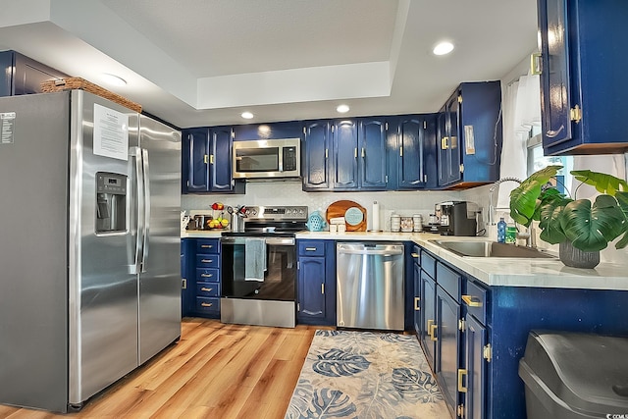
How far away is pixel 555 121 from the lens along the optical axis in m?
1.27

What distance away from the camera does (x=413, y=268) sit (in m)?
2.96

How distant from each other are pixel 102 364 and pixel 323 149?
8.70ft

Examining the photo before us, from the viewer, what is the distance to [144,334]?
7.44 feet

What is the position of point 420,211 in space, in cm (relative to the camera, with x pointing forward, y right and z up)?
(363, 121, -2)

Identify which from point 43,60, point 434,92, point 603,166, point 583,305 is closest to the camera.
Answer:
point 583,305

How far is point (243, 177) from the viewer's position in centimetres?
361

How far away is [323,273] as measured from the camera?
124 inches

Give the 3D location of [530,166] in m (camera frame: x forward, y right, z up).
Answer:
(2.32, 1.57, 0.31)

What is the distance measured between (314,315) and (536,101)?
2512 mm

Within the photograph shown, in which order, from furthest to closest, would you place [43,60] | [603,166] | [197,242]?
[197,242] → [43,60] → [603,166]

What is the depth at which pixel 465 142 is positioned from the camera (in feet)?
8.45

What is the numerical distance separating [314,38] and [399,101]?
1.01 meters

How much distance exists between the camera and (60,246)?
1.77 m

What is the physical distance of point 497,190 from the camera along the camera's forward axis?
8.52 feet

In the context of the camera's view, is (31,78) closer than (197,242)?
Yes

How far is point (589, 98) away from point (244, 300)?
9.84 ft

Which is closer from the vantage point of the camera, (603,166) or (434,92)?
(603,166)

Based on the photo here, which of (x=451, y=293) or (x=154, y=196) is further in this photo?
(x=154, y=196)

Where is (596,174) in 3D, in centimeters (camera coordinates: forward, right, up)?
(118, 104, 13)

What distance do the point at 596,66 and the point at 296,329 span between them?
2851 millimetres

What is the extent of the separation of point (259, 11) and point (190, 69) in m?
1.19

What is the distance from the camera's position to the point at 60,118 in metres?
1.78
